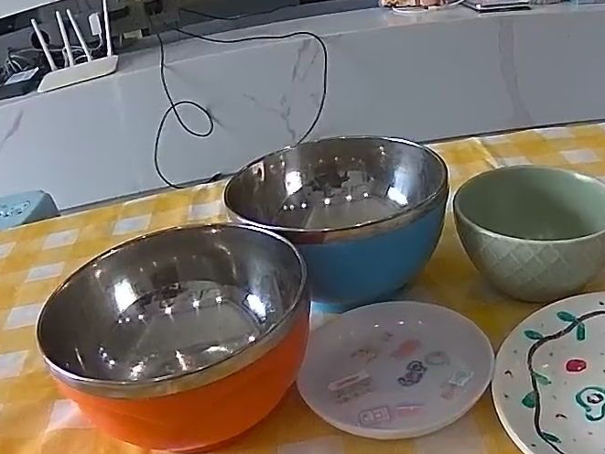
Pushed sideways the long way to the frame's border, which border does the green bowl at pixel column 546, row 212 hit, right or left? Left
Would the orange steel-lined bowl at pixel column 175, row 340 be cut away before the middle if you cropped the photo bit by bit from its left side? Yes
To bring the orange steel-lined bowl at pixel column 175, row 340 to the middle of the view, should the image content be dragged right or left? Right
